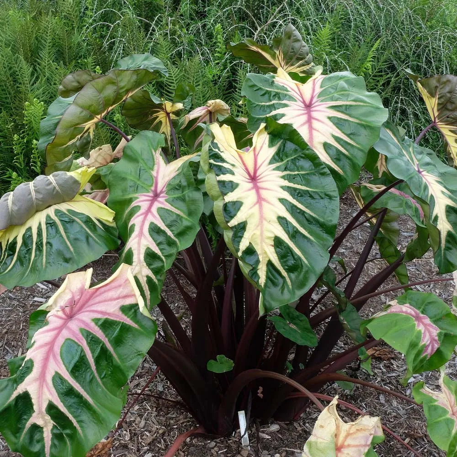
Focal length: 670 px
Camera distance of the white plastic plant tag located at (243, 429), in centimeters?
About 174.8 centimeters.
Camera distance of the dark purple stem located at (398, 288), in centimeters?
About 169.7 centimeters.
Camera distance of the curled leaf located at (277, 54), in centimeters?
About 206.0 centimeters.
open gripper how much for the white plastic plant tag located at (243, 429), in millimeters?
About 19 millimeters.
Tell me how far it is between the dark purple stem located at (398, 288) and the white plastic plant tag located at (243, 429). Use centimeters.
About 54.2 centimeters.
